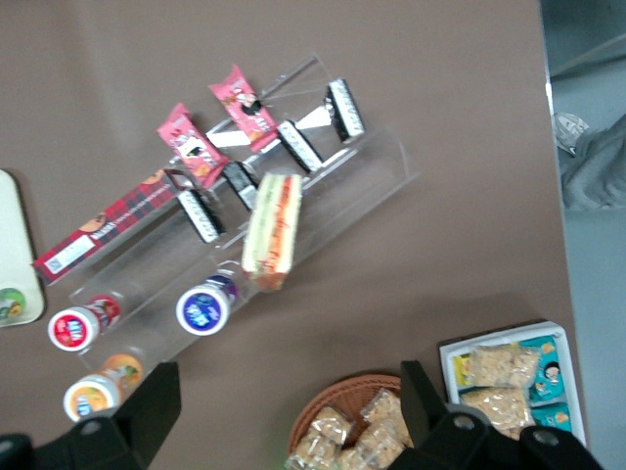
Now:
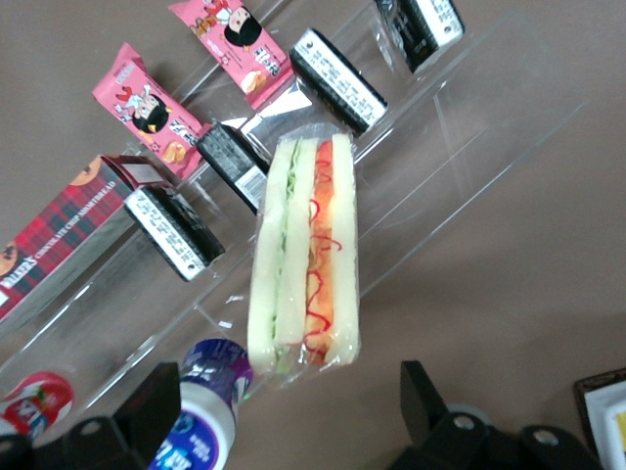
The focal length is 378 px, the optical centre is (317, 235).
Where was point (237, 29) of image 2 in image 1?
[248, 106]
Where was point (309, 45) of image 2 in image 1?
[285, 128]
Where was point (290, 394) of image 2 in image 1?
[254, 335]
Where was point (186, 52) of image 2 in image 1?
[213, 108]
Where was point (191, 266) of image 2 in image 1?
[210, 235]
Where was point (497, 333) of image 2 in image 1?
[391, 306]
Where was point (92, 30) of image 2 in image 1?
[155, 87]
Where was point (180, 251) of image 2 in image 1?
[206, 226]
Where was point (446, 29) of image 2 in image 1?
[355, 129]
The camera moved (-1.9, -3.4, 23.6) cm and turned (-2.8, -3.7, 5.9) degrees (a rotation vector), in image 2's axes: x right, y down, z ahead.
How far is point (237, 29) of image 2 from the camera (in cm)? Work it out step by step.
Match in image 1: (248, 106)
Lens distortion: small
Corrected for the turn = (248, 106) rotated by (2.8, 3.7, -5.9) degrees = (258, 93)
Shift in y = 93 - 29 = 64 px
Pixels from centre = 93 - 235 = -142 px
Depth = (focal length · move down - pixels from centre · move ahead) / shift = (378 · (-3.4) - (-142) · 23.6) / 64 = (-1285.2 - (-3351.2)) / 64 = 2066 / 64 = 32.3 cm
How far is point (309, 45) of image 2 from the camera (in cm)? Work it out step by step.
Match in image 1: (285, 128)
Lens distortion: small
Corrected for the turn = (285, 128) rotated by (2.8, 3.7, -5.9) degrees = (297, 111)
Shift in y = 111 - 45 = 66 px
Pixels from centre = 111 - 235 = -124 px
Depth = (focal length · move down - pixels from centre · move ahead) / shift = (378 · (-3.4) - (-124) · 23.6) / 66 = (-1285.2 - (-2926.4)) / 66 = 1641.2 / 66 = 24.9 cm
